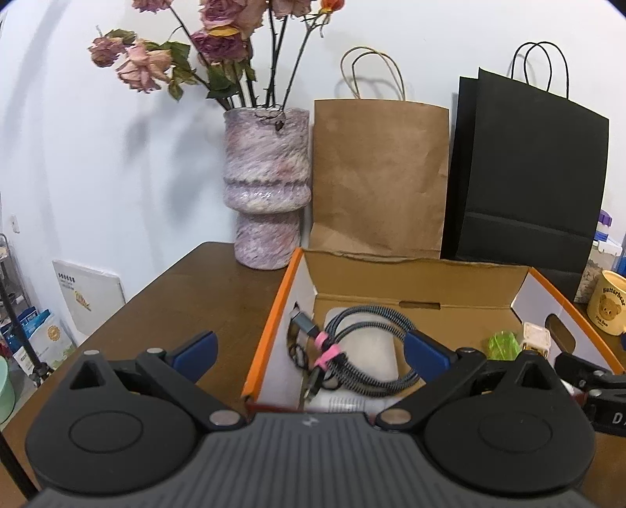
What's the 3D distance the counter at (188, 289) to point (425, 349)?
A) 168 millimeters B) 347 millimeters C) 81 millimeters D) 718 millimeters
B
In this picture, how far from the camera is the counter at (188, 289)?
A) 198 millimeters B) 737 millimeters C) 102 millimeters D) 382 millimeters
D
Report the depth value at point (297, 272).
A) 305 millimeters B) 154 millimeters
A
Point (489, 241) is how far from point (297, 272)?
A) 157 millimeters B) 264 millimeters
B
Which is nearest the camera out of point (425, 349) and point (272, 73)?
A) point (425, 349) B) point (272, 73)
A
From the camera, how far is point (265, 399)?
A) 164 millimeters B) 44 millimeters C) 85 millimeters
A
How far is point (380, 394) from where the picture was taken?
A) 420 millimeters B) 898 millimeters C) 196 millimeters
C
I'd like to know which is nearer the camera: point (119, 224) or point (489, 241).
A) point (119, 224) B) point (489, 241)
B
